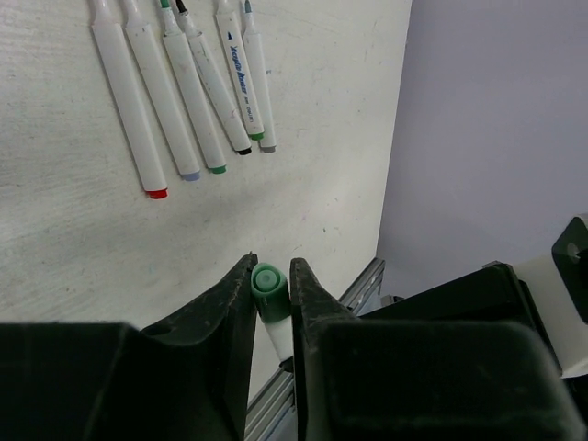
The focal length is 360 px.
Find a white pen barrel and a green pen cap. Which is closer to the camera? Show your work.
White pen barrel: at (176, 43), depth ≈ 19.8 cm
Green pen cap: at (270, 293), depth ≈ 12.7 cm
Comparison: 12.7 < 19.8
Closer to the camera: green pen cap
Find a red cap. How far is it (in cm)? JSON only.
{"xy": [160, 193], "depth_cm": 21.2}
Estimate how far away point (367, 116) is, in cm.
51.7
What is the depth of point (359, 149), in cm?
51.8
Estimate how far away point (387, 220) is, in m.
0.776
